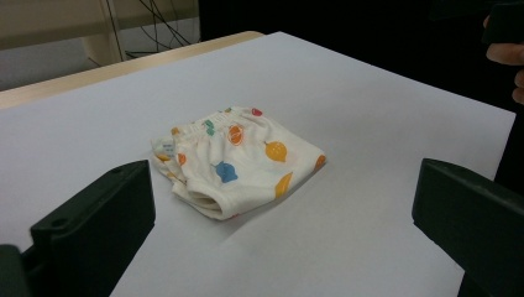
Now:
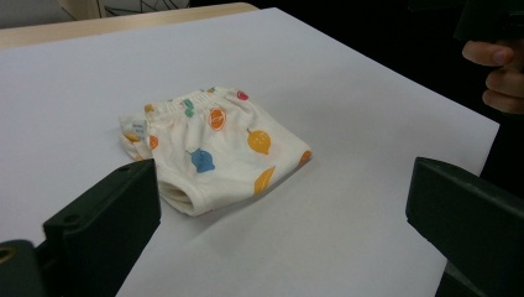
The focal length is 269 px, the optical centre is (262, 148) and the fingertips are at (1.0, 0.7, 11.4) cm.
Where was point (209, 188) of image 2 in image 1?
[234, 195]
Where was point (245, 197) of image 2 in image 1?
[267, 200]
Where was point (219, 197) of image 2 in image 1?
[244, 202]
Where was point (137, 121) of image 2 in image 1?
[167, 142]
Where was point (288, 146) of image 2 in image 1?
[303, 153]
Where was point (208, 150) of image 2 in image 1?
[230, 162]
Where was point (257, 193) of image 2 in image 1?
[278, 197]
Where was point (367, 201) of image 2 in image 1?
[384, 197]
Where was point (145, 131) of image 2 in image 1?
[174, 150]
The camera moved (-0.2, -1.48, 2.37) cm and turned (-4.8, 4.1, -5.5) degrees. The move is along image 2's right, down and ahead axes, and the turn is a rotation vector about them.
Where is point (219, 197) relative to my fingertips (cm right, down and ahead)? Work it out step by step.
Match in image 1: (244, 202)
Lens distortion: small
Corrected for the turn = (244, 202) rotated by (4.8, -4.1, 5.5) degrees = (221, 176)
Shift in y = 176 - 197 = -21 px
Pixels from centre = 176 - 148 = 28 px
Depth = (focal length * move down - pixels from centre * move ahead) / shift = (269 * (-1.48) - 28 * 2.37) / (-21) = (-398.12 - 66.36) / (-21) = -464.48 / (-21) = 22.1 cm
Right of the camera = (x - centre x) * depth / focal length = (219 - 262) * 22.1 / 269 = -3.5 cm
Down from the camera = (y - centre y) * depth / focal length = (197 - 148) * 22.1 / 269 = 4.0 cm
From the fingertips = (right, down, depth) - fingertips = (-3.5, 4.0, 22.1) - (1.0, 0.7, 11.4) = (-4.5, 3.3, 10.7) cm
Between the fingers? no
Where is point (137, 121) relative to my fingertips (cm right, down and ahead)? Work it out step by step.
Match in image 1: (167, 142)
Lens distortion: small
Corrected for the turn = (167, 142) rotated by (4.8, -4.1, 5.5) degrees = (146, 109)
Shift in y = 109 - 121 = -12 px
Pixels from centre = 109 - 148 = -39 px
Depth = (focal length * move down - pixels from centre * move ahead) / shift = (269 * (-1.48) - (-39) * 2.37) / (-12) = (-398.12 - (-92.43)) / (-12) = -305.69 / (-12) = 25.5 cm
Right of the camera = (x - centre x) * depth / focal length = (137 - 262) * 25.5 / 269 = -11.8 cm
Down from the camera = (y - centre y) * depth / focal length = (121 - 148) * 25.5 / 269 = -2.6 cm
From the fingertips = (right, down, depth) - fingertips = (-11.8, -2.6, 25.5) - (1.0, 0.7, 11.4) = (-12.8, -3.3, 14.1) cm
Between the fingers? no
